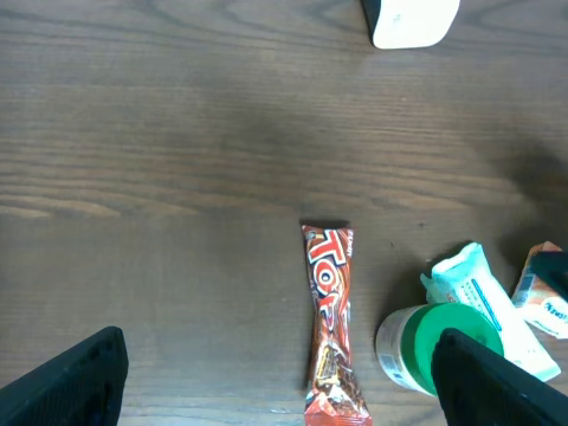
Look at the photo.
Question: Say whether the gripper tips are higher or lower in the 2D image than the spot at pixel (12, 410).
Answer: Higher

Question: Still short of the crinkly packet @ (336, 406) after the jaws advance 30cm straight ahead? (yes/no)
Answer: No

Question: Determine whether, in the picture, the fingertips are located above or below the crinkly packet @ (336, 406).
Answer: Above

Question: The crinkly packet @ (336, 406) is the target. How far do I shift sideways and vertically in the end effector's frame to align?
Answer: Right 45mm and down 188mm

